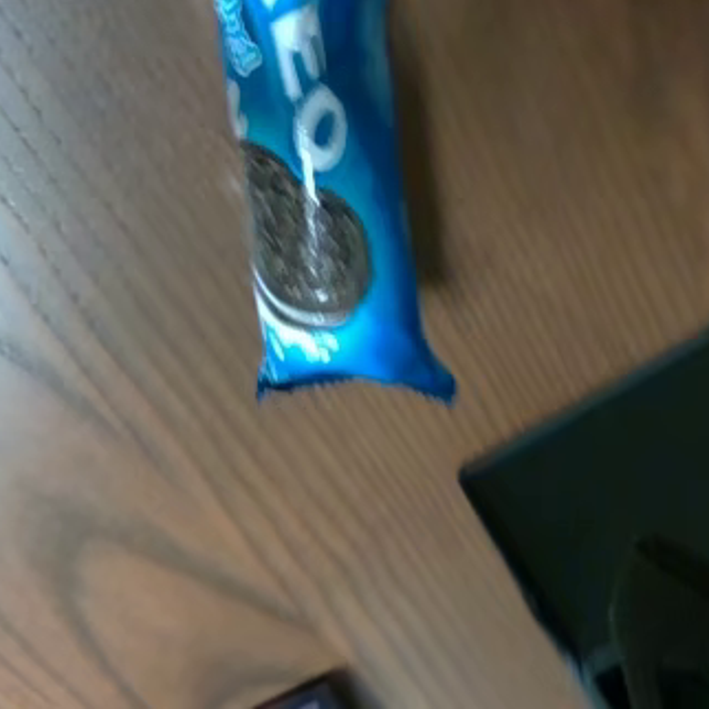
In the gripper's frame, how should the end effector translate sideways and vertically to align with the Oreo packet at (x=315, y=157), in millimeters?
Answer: 8 millimeters right, then 36 millimeters up
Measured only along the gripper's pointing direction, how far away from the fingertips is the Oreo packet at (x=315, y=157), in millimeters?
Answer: roughly 76 millimeters
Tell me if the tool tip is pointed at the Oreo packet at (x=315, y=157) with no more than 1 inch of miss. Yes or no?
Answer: no
